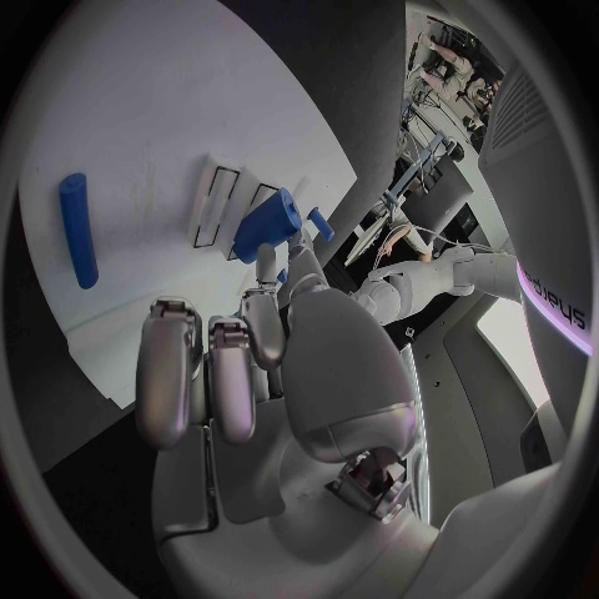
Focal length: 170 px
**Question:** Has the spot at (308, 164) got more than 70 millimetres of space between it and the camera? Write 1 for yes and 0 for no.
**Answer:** 1

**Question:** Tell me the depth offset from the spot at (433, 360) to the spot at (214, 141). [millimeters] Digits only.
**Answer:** -1787

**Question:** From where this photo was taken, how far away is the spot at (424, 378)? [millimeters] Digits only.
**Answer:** 1826

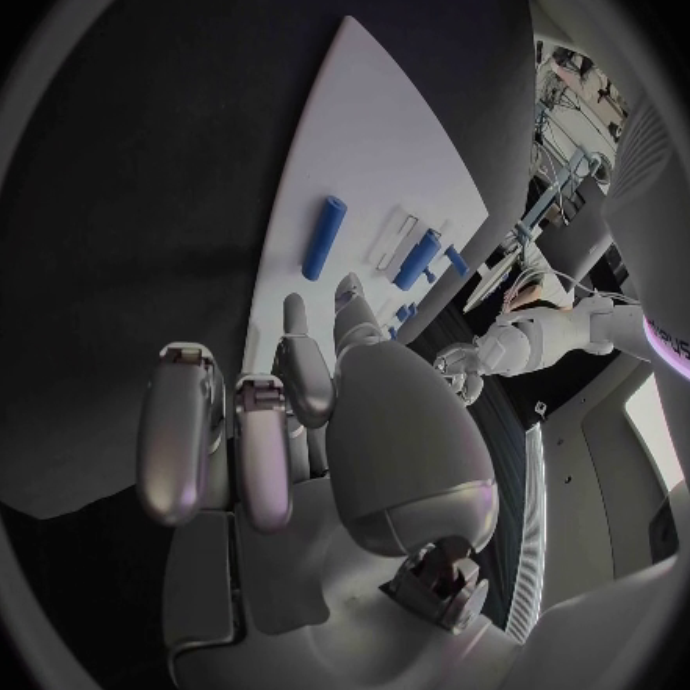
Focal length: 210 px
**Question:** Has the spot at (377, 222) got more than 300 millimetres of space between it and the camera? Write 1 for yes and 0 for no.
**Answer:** 0

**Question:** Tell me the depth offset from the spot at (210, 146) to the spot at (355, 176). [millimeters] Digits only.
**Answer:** 56

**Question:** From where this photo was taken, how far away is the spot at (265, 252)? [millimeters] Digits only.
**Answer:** 126

